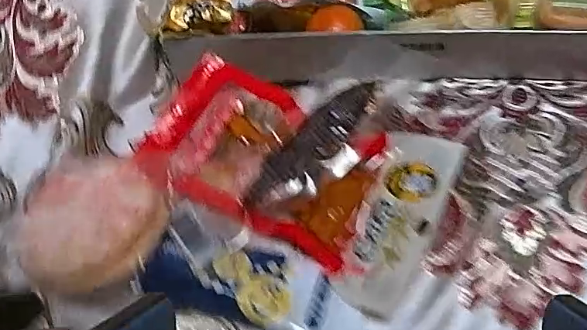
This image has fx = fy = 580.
Drawing a vertical line through the white-and-yellow packet @ (399, 219), how many of the red packet @ (238, 156) and the white-and-yellow packet @ (399, 219) lie strictly to its right in the picture: none or one?
[A] none
[B] one
[A]
With pixel x growing to the right, is the x of the white-and-yellow packet @ (399, 219) minus the x of the red packet @ (238, 156) positive or negative?
[A] positive
[B] negative
[A]
Treating the picture as a map oriented with south at the top, which is further south: the blue packet @ (244, 282) or the dark bar @ (321, 133)?
[A] the blue packet
[B] the dark bar
[B]
If a cursor that belongs on the orange sweet @ (334, 20) sat on the blue packet @ (244, 282) instead, which way would it be off, right or left?
[A] right
[B] left
[B]
If a strip of tape covers one side edge of the picture far enough to hide the round pink cake @ (90, 228) but not the blue packet @ (244, 282), which edge is it on: left or right?
[A] right
[B] left
[B]
